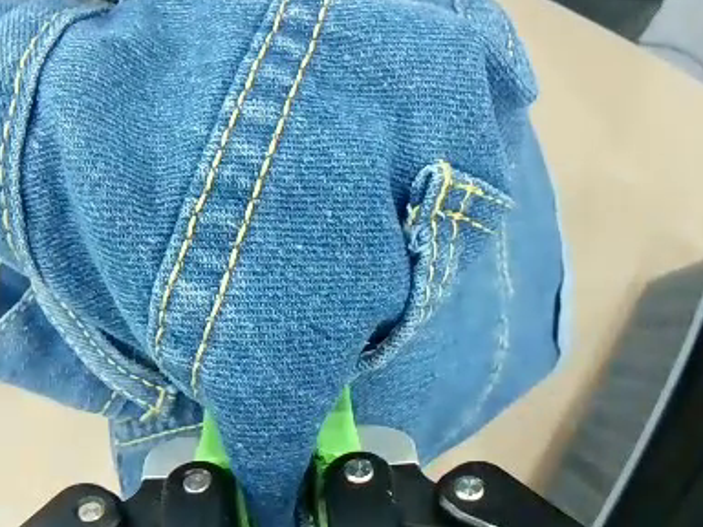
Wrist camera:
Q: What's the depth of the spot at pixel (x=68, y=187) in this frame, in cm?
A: 9.4 cm
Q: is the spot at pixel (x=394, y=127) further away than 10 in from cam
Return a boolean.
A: false
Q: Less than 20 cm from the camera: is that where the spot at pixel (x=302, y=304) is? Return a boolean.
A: true
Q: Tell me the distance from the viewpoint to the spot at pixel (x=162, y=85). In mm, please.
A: 96 mm
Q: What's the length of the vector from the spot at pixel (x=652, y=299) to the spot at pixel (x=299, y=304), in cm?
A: 39.7 cm
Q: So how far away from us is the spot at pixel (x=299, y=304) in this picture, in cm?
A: 9.5 cm
